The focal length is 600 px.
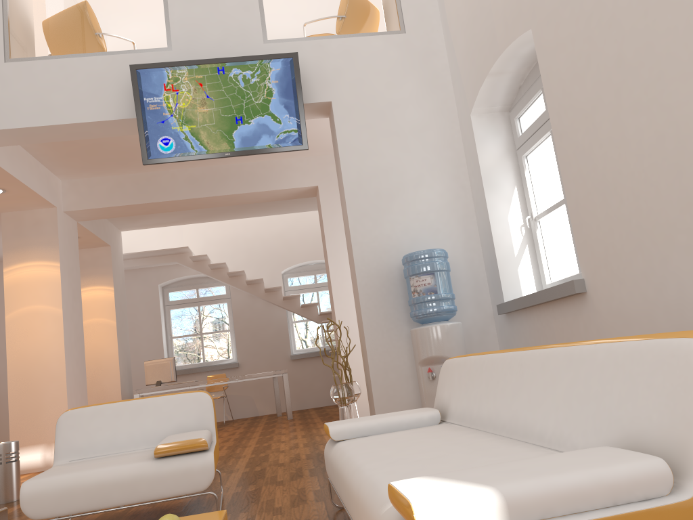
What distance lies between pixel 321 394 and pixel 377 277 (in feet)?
21.3

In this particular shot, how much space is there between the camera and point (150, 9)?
5.35 m

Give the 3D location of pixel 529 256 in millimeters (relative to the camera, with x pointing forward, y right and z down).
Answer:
(4910, 1498, -30)

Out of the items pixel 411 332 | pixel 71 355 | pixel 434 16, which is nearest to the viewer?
pixel 411 332

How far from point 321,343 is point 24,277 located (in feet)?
24.0

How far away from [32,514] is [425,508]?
249cm

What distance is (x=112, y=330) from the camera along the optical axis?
359 inches

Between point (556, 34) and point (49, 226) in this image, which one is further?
point (49, 226)

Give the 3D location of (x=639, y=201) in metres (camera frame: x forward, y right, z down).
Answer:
(2.92, 1.42, -0.28)

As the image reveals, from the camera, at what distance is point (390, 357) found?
4.96 m

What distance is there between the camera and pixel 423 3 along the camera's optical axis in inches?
220

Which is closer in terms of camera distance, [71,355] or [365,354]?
[365,354]

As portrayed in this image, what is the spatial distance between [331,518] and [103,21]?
4622mm

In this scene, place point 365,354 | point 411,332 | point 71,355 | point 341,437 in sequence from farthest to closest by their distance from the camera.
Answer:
point 71,355 → point 365,354 → point 411,332 → point 341,437

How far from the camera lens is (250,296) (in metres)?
11.3

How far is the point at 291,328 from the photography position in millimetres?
11596

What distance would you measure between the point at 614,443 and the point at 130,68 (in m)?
4.68

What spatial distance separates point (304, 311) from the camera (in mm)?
10685

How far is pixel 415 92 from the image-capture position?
542cm

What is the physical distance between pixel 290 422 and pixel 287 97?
5094 mm

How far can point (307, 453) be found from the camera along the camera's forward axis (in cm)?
508

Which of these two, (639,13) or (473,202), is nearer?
(639,13)

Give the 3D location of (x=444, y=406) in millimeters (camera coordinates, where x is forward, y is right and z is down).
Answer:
(2910, 474, 710)
